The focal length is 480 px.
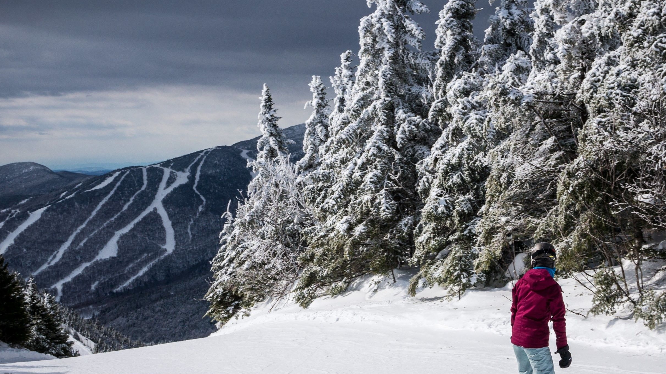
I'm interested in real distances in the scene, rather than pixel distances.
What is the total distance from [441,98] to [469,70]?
148cm

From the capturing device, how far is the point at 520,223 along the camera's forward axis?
1281 cm

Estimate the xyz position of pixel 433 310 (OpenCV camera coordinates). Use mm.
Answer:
(3174, 3884, 14646)

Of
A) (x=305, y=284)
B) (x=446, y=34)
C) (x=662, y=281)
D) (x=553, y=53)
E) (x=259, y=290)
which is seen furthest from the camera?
(x=259, y=290)

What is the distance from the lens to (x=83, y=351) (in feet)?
245

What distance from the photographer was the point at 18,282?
4154cm

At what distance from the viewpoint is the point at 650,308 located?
28.8 feet

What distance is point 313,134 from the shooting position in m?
30.5

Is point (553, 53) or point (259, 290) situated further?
point (259, 290)

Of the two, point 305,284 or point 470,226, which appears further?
point 305,284

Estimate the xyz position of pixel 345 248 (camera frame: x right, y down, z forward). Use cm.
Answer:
(55, 249, 1922)

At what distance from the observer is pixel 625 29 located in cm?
1160

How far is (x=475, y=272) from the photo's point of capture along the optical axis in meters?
14.5

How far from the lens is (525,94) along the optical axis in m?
12.4

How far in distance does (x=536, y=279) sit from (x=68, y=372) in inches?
350

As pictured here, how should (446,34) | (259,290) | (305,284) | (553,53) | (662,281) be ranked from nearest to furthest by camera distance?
(662,281) < (553,53) < (446,34) < (305,284) < (259,290)

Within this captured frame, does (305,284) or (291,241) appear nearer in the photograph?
(305,284)

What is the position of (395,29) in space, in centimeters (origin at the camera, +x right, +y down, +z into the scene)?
(269, -660, 2007)

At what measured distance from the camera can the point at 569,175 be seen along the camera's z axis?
11.1 metres

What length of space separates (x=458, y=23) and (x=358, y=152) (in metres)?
6.62

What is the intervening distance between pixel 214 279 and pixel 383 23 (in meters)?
18.3

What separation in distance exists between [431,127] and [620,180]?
10.1m

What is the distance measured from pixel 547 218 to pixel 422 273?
6.17m
